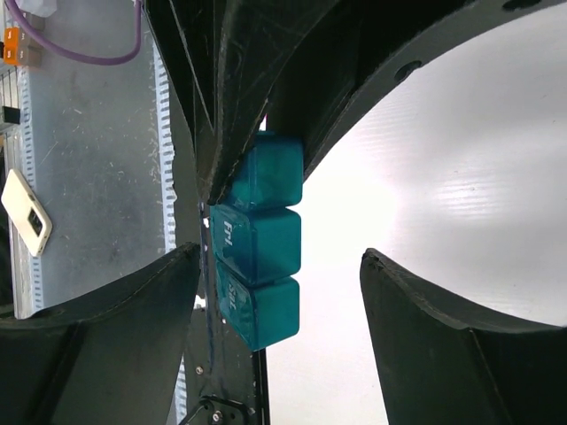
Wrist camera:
Of the surface at (537, 88) and the surface at (493, 409), the lower depth value goes to the surface at (493, 409).
In this image, the depth of the surface at (446, 339) is roughly 7 cm.
The camera depth at the surface at (438, 243) is 27 cm.
Along the camera's viewing axis, the surface at (280, 43) is 8 cm out.
Of the surface at (493, 351) and the surface at (117, 214), the camera is farther from the surface at (117, 214).
